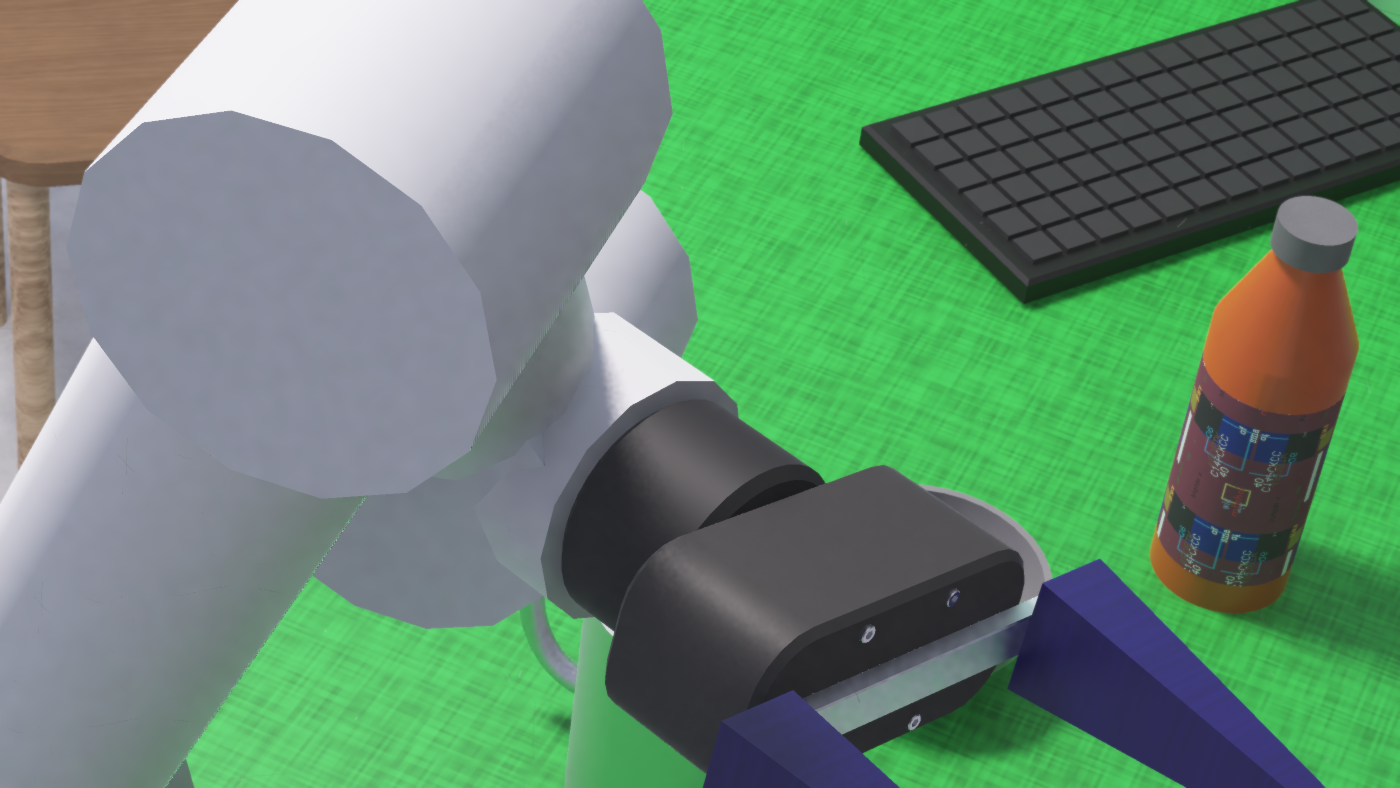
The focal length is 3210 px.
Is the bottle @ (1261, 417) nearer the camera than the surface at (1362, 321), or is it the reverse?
bottle @ (1261, 417)
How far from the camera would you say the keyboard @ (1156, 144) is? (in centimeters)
149
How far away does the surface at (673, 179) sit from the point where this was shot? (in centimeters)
146
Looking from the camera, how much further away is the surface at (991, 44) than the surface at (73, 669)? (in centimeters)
79
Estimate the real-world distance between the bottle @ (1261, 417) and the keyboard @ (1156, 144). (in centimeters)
31
